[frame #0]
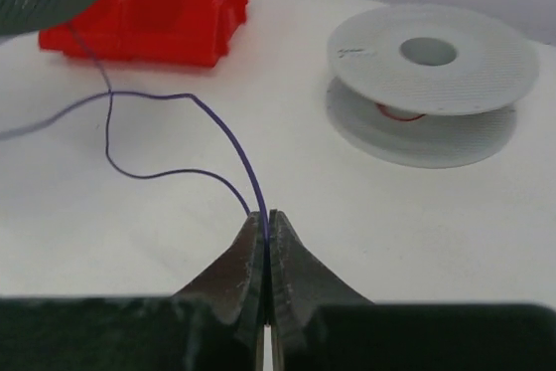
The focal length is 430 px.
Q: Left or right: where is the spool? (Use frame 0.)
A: Right.
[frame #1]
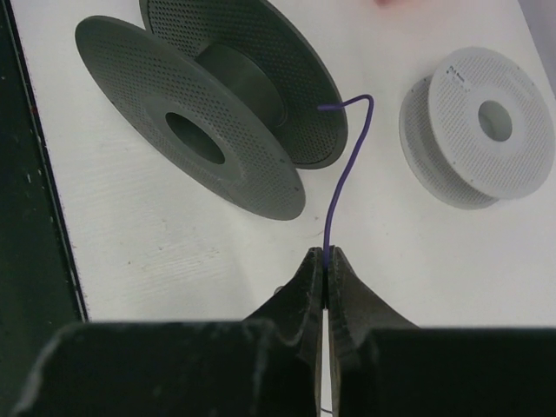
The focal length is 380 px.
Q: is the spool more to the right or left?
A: Right.
